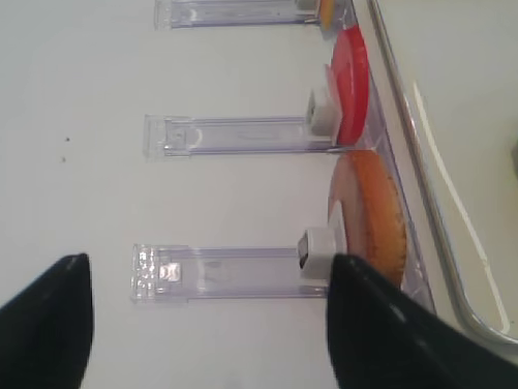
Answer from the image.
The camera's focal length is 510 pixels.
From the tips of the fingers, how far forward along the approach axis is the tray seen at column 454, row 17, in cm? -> 37.4
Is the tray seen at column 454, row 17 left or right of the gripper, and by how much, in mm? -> right: 229
